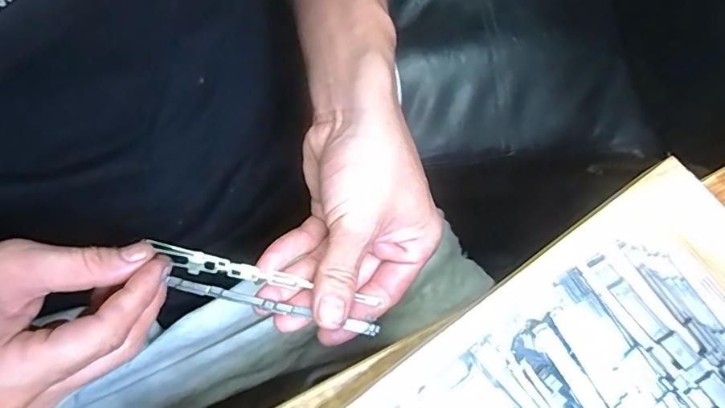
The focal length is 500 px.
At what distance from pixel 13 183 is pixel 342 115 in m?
0.201

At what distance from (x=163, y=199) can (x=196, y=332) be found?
0.389 ft

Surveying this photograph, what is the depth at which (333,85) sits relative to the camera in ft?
0.926

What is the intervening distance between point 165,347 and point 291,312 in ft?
0.535

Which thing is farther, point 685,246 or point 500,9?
point 500,9

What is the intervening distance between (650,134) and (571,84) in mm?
128

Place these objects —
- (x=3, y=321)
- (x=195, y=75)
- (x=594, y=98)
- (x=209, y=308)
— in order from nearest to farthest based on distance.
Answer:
(x=3, y=321), (x=195, y=75), (x=209, y=308), (x=594, y=98)

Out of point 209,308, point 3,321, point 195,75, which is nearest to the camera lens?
point 3,321

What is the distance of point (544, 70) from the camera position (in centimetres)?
72.6

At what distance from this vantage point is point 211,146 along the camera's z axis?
1.177ft

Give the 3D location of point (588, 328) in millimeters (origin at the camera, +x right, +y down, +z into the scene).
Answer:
(113, 62, 247)

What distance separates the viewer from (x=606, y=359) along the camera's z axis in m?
0.241

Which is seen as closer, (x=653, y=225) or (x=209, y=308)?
(x=653, y=225)

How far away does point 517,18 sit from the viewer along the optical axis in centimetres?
72.9

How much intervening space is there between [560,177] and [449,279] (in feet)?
1.073

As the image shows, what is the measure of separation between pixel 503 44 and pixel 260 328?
54.6cm

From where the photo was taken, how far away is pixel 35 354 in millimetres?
216

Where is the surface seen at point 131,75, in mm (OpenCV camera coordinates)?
(-135, -75, 290)

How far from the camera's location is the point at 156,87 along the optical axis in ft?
0.982

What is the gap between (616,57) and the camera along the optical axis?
74.6 cm

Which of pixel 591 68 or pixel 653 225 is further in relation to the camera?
pixel 591 68

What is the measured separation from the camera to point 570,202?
2.452ft

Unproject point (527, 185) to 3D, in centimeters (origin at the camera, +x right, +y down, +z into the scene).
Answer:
(25.9, -2.8, 77.6)
